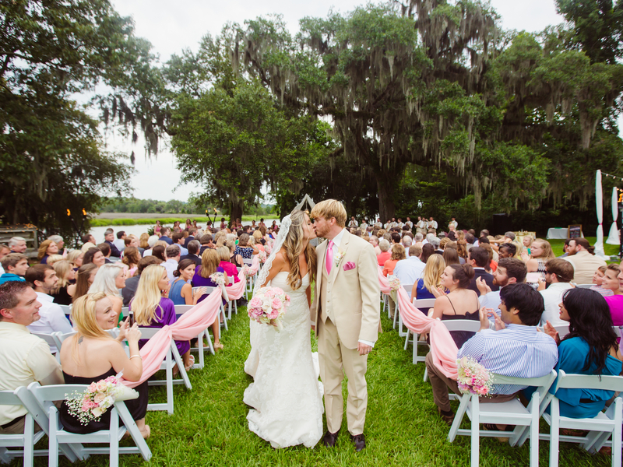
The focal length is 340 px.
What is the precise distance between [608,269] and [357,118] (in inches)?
575

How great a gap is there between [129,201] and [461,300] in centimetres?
2002

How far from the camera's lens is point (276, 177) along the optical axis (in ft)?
49.8

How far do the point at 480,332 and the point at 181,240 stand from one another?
641cm

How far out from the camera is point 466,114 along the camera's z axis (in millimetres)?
13113

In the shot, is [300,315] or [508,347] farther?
[300,315]

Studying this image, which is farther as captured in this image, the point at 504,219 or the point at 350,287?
the point at 504,219

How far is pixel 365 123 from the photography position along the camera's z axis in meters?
16.8

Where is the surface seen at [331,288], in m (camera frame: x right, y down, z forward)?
(0.15, 0.41, 2.57)

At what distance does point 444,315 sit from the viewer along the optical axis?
3.34m

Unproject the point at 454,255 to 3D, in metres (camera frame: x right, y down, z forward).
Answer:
(1.78, 0.28, 4.22)

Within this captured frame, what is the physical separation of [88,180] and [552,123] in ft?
73.1

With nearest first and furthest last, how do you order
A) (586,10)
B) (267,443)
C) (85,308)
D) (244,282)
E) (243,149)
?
1. (85,308)
2. (267,443)
3. (244,282)
4. (243,149)
5. (586,10)

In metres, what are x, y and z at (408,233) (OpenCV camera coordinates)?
(2.22, 0.01, 7.76)

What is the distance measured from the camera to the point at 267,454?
2.62 meters

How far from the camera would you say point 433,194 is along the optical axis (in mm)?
25571

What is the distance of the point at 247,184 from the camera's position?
14.8 metres

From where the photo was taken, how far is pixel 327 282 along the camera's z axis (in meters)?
2.61

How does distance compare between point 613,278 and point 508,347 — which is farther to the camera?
point 613,278

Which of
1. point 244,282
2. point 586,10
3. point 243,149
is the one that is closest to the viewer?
point 244,282

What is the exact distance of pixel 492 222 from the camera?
21.4 metres

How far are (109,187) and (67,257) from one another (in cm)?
1356

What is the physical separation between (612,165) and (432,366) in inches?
743
